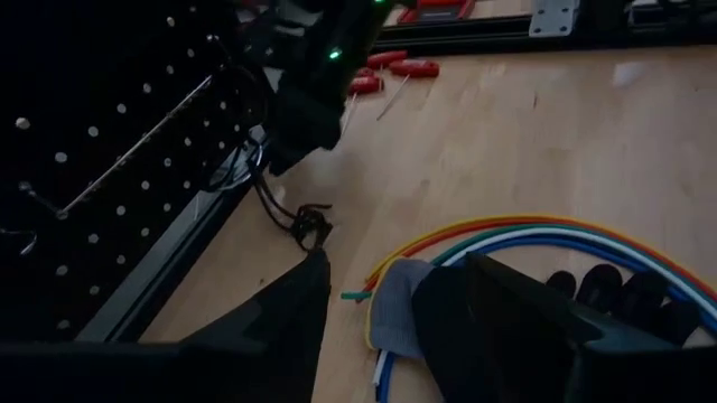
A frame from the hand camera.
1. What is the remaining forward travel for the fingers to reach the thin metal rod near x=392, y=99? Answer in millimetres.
422 mm
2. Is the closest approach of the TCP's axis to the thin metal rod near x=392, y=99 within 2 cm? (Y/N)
N
